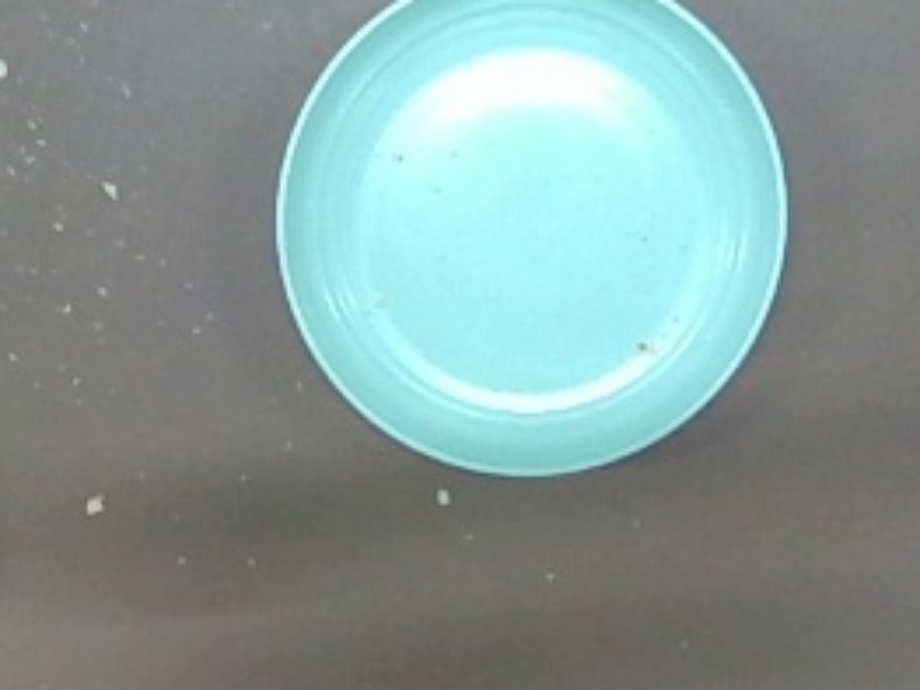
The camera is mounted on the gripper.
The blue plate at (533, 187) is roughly 0.198 m across.
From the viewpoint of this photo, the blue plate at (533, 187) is 0.542 m away.
